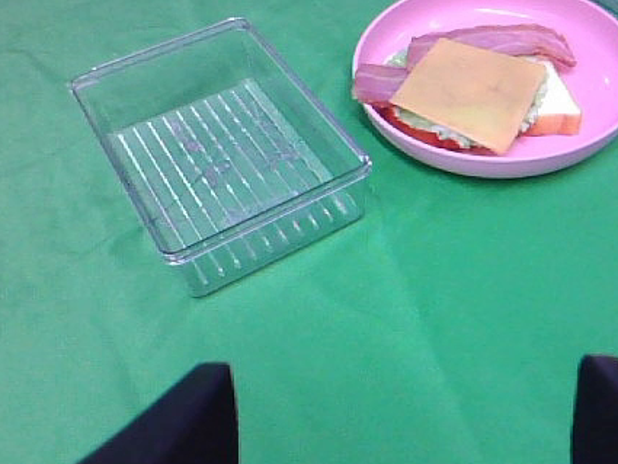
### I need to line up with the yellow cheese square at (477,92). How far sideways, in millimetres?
58 millimetres to the right.

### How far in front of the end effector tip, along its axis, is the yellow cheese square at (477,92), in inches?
About 15.5 inches, forward only.

